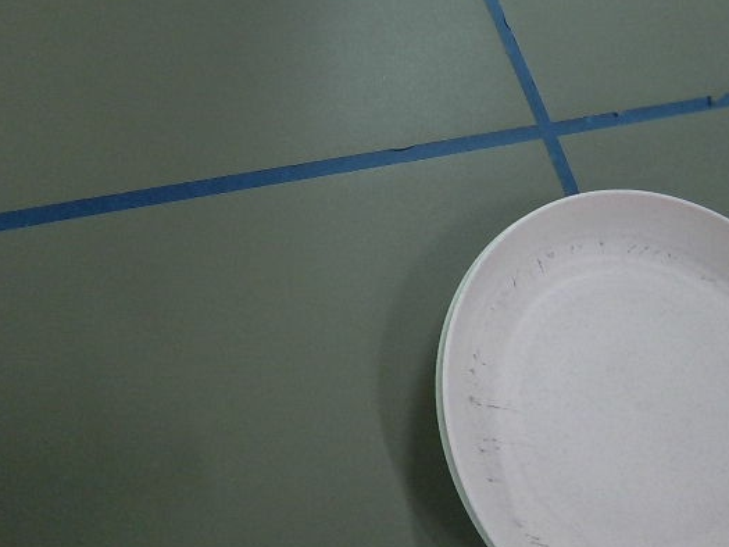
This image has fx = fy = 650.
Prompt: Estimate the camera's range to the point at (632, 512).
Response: 0.318 m

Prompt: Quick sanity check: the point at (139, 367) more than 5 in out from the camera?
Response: Yep

